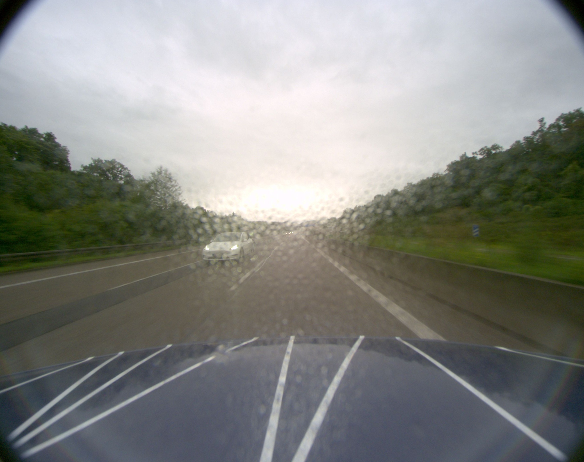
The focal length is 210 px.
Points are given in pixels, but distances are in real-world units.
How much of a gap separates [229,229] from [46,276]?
38.5 m

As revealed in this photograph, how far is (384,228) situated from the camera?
209ft

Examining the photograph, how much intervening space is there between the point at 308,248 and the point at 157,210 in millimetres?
18523

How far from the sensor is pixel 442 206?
46.3m

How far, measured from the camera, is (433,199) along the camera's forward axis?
6350cm

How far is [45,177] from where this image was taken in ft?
85.7

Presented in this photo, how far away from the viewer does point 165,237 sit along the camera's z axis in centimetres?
2445

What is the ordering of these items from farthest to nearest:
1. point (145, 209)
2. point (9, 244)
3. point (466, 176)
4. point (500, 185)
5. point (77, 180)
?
1. point (466, 176)
2. point (500, 185)
3. point (77, 180)
4. point (145, 209)
5. point (9, 244)

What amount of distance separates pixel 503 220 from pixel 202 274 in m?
39.2

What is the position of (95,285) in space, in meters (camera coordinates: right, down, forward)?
(-6.73, 1.78, 7.00)

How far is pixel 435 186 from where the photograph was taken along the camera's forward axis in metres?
62.9

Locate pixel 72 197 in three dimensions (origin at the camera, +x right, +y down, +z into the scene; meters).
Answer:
(-31.17, -5.09, 28.96)

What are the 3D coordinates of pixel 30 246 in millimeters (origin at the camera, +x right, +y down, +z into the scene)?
(-16309, 836, 12760)

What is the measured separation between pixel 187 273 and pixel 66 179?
39.2 meters

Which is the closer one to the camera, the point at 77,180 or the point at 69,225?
the point at 69,225

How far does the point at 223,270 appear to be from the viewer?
932cm

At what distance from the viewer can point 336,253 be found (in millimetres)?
14357

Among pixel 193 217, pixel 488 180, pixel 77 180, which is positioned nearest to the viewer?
pixel 193 217

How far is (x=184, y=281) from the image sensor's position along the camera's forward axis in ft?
23.8

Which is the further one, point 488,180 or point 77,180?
point 488,180

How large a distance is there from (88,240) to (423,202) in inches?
2967

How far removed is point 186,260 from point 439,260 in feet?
41.7
